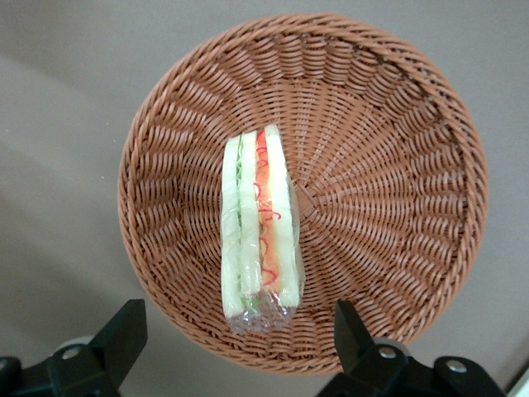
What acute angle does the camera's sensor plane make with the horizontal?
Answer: 10°
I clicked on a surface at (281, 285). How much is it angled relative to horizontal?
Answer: 30°
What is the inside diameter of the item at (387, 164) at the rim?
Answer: 274 millimeters
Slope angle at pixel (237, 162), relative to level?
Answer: 41°
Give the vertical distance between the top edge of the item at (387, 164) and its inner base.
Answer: 47 millimeters
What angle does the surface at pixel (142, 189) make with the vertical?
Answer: 30°
